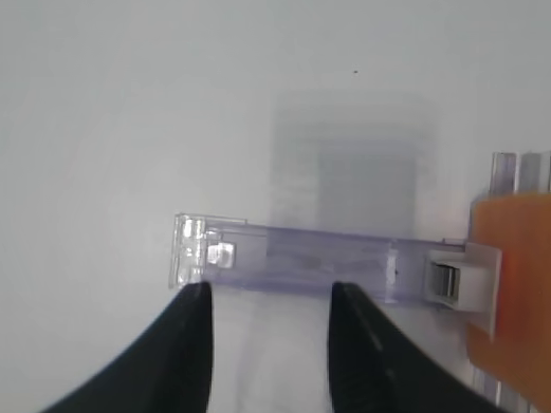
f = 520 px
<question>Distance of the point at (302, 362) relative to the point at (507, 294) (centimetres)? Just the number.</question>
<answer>11.0</answer>
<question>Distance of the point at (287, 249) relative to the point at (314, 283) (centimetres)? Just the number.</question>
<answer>2.3</answer>
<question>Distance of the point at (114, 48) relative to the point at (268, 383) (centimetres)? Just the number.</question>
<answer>19.7</answer>
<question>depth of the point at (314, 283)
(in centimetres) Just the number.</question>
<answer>27.9</answer>
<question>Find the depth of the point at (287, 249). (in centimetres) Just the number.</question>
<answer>27.8</answer>
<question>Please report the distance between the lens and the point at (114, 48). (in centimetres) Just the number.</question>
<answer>27.4</answer>
